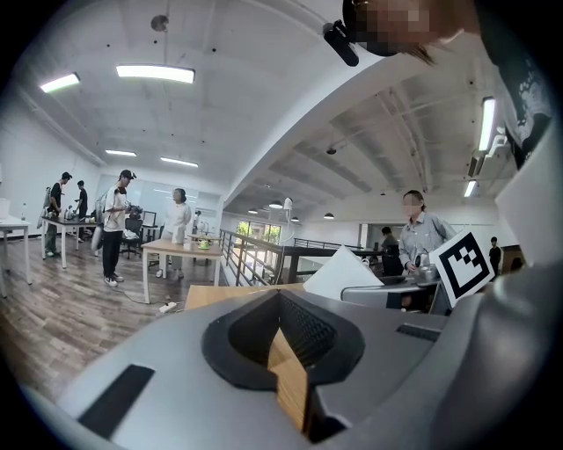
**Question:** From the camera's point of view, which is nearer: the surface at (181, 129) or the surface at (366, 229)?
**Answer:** The surface at (181, 129) is in front.

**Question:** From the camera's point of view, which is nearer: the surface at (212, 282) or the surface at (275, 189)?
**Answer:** The surface at (212, 282) is in front.

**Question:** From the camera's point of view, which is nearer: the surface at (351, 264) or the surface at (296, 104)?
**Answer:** The surface at (351, 264) is in front.

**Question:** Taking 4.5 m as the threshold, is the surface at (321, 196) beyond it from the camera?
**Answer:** Yes

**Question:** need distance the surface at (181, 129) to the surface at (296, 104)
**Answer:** Close to 3.57 m.

